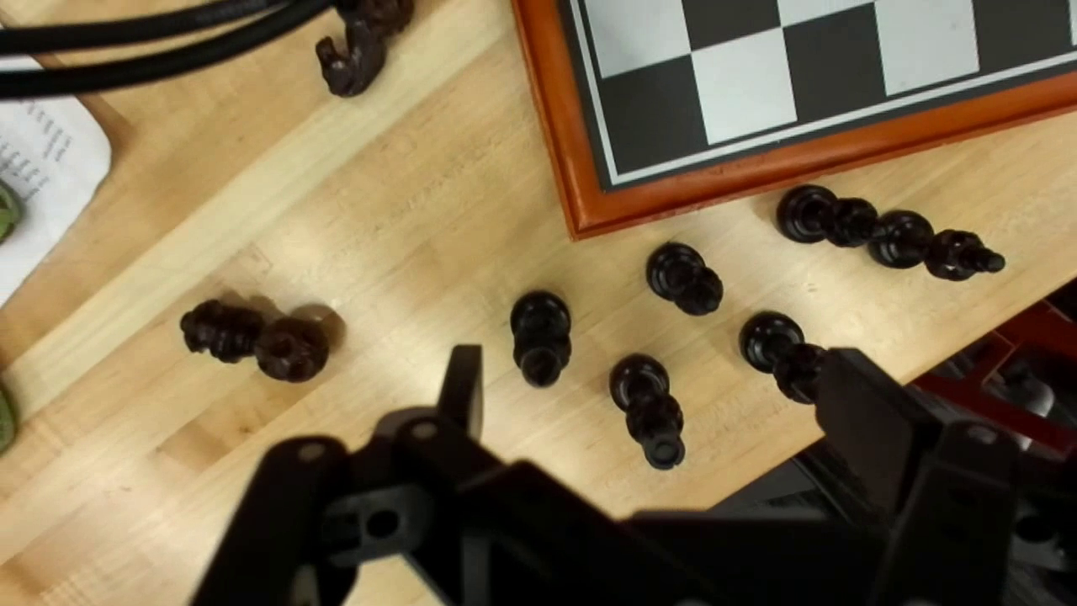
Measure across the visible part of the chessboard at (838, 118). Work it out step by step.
True span ~ 22.2 cm
Opposite edges: (542, 118), (1038, 118)
Span in pixels = 1038 - 542 = 496 px
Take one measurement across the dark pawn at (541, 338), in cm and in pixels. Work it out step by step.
True span ~ 2.3 cm
Opposite edges: (514, 340), (569, 338)
Span in pixels = sqrt((569 - 514)**2 + (340 - 338)**2) = 55 px
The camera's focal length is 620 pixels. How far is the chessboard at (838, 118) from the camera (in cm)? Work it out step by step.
Depth = focal length * true span / span in pixels = 620 * 22.2 / 496 = 27.8 cm
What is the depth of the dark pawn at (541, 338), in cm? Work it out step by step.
Depth = focal length * true span / span in pixels = 620 * 2.3 / 55 = 25.9 cm
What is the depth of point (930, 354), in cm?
31.6
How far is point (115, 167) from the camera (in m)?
0.300
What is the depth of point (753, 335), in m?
0.307
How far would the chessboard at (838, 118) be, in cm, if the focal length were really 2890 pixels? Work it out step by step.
Depth = focal length * true span / span in pixels = 2890 * 22.2 / 496 = 129.4 cm
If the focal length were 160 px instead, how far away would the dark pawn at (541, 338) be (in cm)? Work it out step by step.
Depth = focal length * true span / span in pixels = 160 * 2.3 / 55 = 6.7 cm
